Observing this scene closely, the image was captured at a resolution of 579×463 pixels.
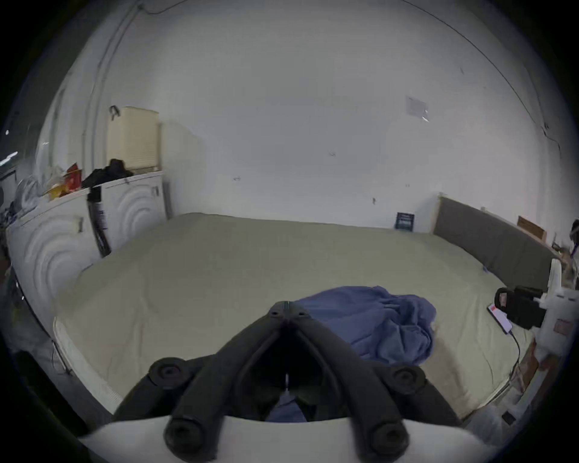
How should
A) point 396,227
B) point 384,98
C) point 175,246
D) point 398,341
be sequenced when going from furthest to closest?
point 396,227 → point 384,98 → point 175,246 → point 398,341

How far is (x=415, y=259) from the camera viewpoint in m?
0.689

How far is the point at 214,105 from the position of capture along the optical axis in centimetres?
92.5

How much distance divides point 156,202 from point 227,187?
1.820ft

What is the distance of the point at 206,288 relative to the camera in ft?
1.520

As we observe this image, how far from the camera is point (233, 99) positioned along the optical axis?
91.1 cm

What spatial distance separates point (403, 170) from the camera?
3.342 feet

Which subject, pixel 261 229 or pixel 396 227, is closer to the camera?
pixel 261 229

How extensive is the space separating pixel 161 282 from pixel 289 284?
431 millimetres

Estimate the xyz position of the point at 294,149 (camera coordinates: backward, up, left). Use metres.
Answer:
(-1.032, 0.542, -0.029)

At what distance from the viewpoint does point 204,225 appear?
3.172ft

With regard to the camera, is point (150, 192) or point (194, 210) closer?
point (150, 192)

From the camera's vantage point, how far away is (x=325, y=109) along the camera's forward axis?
92.0 centimetres

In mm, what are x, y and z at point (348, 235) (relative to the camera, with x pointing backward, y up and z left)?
(-954, -20, -340)

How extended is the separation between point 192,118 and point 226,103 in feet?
0.954

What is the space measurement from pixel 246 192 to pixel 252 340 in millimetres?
1167

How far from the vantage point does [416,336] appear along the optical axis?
261 mm

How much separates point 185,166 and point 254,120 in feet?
2.039

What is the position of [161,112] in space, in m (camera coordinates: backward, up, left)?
(-0.919, 0.995, 1.066)

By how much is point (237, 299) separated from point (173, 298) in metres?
0.194

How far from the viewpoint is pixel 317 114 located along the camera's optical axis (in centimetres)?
93.7

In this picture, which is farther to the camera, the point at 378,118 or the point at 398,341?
the point at 378,118

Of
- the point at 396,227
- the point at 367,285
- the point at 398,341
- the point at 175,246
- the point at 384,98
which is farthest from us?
the point at 396,227
